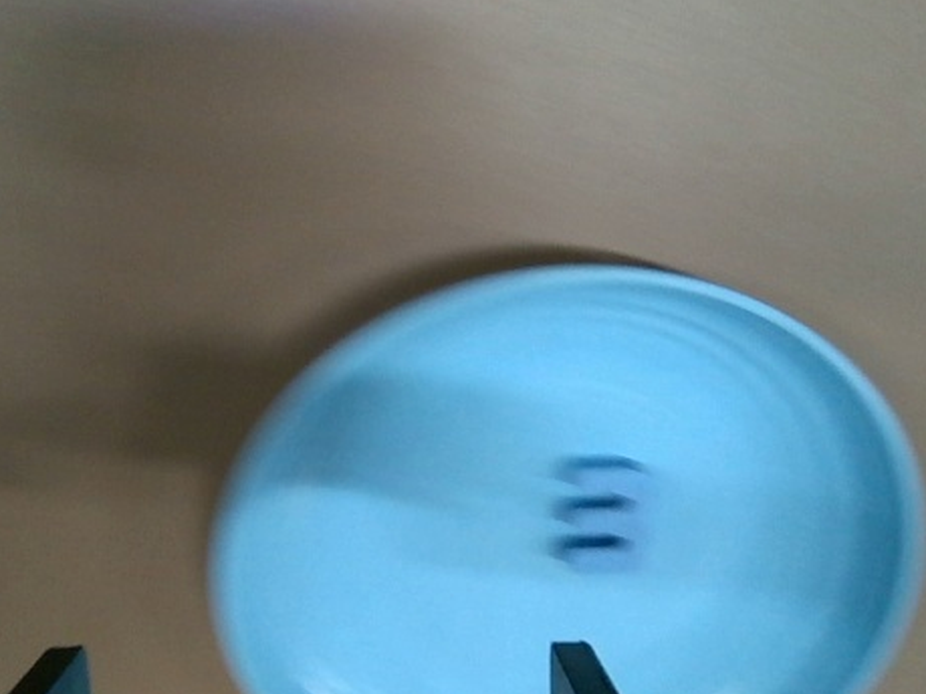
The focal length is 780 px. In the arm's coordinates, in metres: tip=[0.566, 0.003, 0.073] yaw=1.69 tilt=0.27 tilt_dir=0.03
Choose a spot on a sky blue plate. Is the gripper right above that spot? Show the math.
Sky blue plate: at (390, 529)
Going straight down, the gripper lands at: (339, 487)
Offset right in the picture: about 0.015 m
Offset up in the picture: about -0.016 m
Picture right, in the arm's axes = (cos(yaw), sin(yaw)) = (cos(1.69), sin(1.69)) = (-0.119, 0.993)
Picture up, in the arm's axes = (-sin(yaw), cos(yaw)) = (-0.993, -0.119)
Move = offset right * picture right + offset up * picture up = 0.015 * (-0.119, 0.993) + (-0.016) * (-0.993, -0.119) = (0.014, 0.017) m
Target = tip + move = (0.566, 0.003) + (0.014, 0.017) = (0.580, 0.020) m
Distance to move = sqrt(0.014^2 + 0.017^2) = 0.022 m
Lined up (within 0.02 m)? 0.022 >= 0.02, so no
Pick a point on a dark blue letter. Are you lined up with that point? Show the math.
Dark blue letter: at (598, 505)
Going straight down, the gripper lands at: (339, 487)
Offset right in the picture: about 0.077 m
Offset up in the picture: about -0.007 m
Picture right, in the arm's axes = (cos(yaw), sin(yaw)) = (cos(1.69), sin(1.69)) = (-0.119, 0.993)
Picture up, in the arm's axes = (-sin(yaw), cos(yaw)) = (-0.993, -0.119)
Move = offset right * picture right + offset up * picture up = 0.077 * (-0.119, 0.993) + (-0.007) * (-0.993, -0.119) = (-0.002, 0.077) m
Target = tip + move = (0.566, 0.003) + (-0.002, 0.077) = (0.564, 0.080) m
Distance to move = sqrt((-0.002)^2 + 0.077^2) = 0.077 m
Lined up (within 0.02 m)? 0.077 >= 0.02, so no
